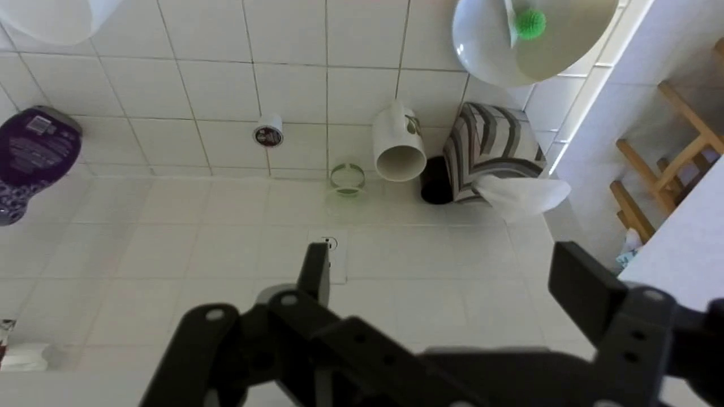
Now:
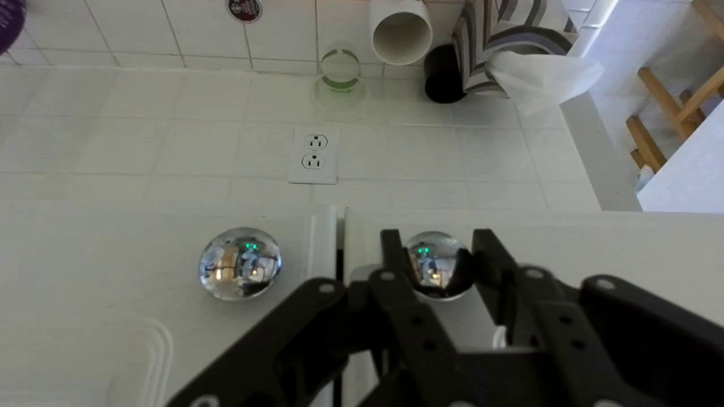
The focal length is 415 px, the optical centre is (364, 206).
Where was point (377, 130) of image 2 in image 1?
[380, 231]
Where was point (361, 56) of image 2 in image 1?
[365, 167]
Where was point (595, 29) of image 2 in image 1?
[564, 144]
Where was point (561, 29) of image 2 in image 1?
[532, 158]
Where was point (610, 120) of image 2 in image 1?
[595, 185]
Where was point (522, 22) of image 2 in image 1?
[500, 155]
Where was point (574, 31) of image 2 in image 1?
[544, 159]
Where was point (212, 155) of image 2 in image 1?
[237, 258]
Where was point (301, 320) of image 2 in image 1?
on the gripper
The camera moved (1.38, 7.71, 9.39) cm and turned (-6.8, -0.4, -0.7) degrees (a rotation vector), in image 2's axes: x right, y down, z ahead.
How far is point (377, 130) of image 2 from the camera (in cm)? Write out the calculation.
In image 1: (380, 231)
Lens distortion: small
With the camera's turn undone = (380, 231) rotated by (6.8, 0.4, 0.7) degrees = (383, 182)
Disparity in y = 182 − 130 = 52 px
Pixels from centre = 182 − 206 = -24 px
Depth = (focal length × move down − pixels from centre × move ahead) ÷ disparity = (415 × 7.71 − (-24) × 9.39) ÷ 52 = (3199.65 − (-225.36)) ÷ 52 = 3425.01 ÷ 52 = 65.9 cm
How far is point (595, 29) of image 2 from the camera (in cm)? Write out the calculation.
In image 1: (564, 144)
Lens distortion: small
With the camera's turn undone = (564, 144) rotated by (6.8, 0.4, 0.7) degrees = (574, 95)
Disparity in y = 95 − 29 = 66 px
Pixels from centre = 95 − 206 = -111 px
Depth = (focal length × move down − pixels from centre × move ahead) ÷ disparity = (415 × 7.71 − (-111) × 9.39) ÷ 66 = (3199.65 − (-1042.29)) ÷ 66 = 4241.94 ÷ 66 = 64.3 cm
